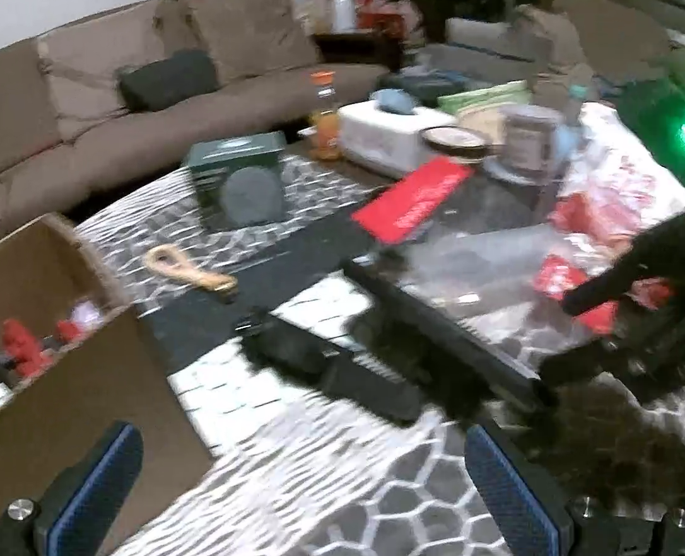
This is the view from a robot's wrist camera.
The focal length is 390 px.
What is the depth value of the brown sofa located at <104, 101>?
I'd say 45.3 inches.
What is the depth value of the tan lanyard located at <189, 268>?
I'd say 16.2 inches.
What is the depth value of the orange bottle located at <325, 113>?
I'd say 25.0 inches.
